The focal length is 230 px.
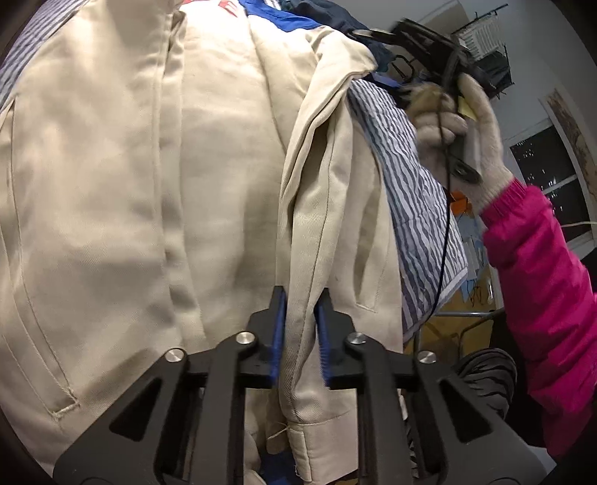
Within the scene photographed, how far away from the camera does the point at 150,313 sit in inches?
3.07

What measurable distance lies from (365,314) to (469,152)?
17.8 cm

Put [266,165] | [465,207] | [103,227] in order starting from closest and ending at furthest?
[103,227], [266,165], [465,207]

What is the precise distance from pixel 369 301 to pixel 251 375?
10.8 cm

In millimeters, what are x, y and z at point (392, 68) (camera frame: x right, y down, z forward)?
(952, -1758, 1676)

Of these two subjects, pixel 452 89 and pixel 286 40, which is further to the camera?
pixel 286 40

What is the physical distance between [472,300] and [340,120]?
2.01 metres

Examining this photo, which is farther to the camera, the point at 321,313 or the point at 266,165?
the point at 266,165

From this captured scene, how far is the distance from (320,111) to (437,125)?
13.3cm

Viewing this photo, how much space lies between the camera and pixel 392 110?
1.322 feet

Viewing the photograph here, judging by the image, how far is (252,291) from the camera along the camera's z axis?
0.12 m

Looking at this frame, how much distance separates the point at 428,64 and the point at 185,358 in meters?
0.31

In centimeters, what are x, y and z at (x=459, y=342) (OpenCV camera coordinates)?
(99.2, 62.2, 106.0)

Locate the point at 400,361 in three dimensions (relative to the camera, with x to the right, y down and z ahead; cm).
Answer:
(3.8, 4.4, 7.1)

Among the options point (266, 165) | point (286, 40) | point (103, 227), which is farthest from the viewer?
point (286, 40)

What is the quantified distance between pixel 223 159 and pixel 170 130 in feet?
0.13

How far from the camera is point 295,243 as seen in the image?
116 millimetres

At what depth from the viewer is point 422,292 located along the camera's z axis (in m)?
0.24

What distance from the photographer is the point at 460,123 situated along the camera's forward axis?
16.1 centimetres

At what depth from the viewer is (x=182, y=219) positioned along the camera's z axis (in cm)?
10.8

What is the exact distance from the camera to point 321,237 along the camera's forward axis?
0.373 ft

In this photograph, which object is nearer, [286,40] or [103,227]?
[103,227]

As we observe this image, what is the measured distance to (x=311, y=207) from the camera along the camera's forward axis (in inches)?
4.70
